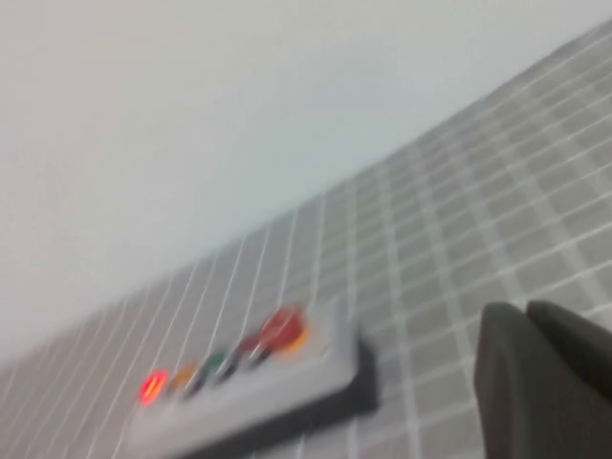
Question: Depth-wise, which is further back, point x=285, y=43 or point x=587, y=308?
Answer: Point x=285, y=43.

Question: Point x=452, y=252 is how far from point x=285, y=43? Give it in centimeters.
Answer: About 32.1 cm.

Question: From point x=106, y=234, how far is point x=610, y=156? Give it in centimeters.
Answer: About 61.3 cm.

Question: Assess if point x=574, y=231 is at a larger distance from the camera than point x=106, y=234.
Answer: Nope.

